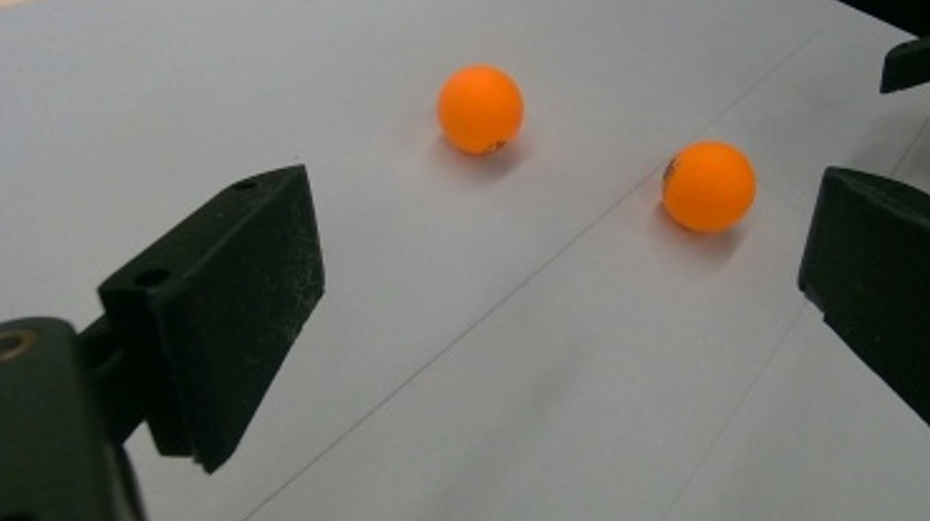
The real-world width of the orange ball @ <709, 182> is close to 1.5 inches.
